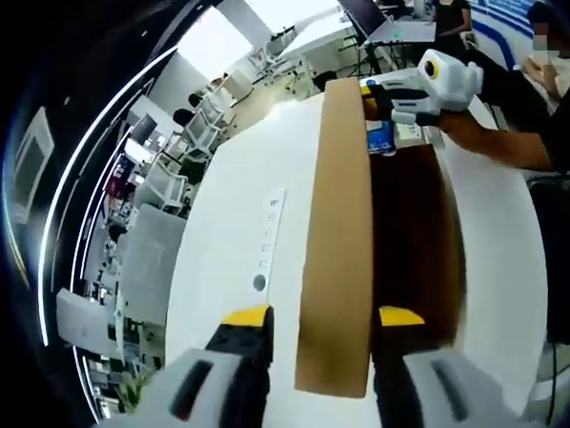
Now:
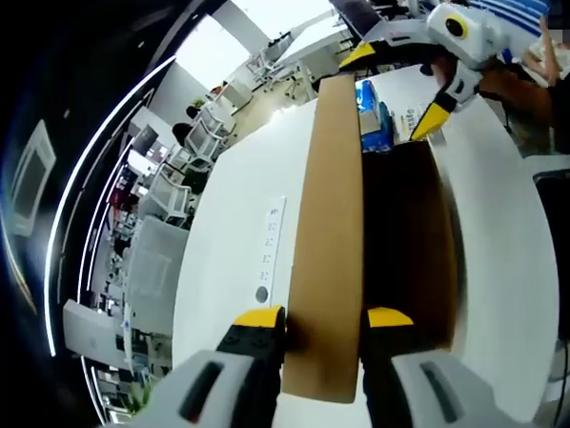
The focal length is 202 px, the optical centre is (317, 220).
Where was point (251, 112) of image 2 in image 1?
[251, 105]
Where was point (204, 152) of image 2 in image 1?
[202, 143]
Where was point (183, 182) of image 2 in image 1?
[180, 172]
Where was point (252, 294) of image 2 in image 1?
[249, 281]
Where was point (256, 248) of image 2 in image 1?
[255, 238]
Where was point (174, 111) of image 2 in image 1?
[174, 100]
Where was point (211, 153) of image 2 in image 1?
[209, 144]
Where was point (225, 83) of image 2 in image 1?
[226, 75]
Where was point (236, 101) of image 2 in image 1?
[236, 93]
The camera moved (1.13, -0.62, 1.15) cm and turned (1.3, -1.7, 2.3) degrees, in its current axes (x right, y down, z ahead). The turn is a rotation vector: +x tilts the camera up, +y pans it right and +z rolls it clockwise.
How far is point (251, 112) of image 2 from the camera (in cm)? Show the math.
In image 1: (251, 105)
Lens distortion: too large to triangulate
Depth by eye ≈ 334.8 cm
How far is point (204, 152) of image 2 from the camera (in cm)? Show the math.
In image 1: (202, 143)
Lens distortion: too large to triangulate
Depth by eye ≈ 237.7 cm
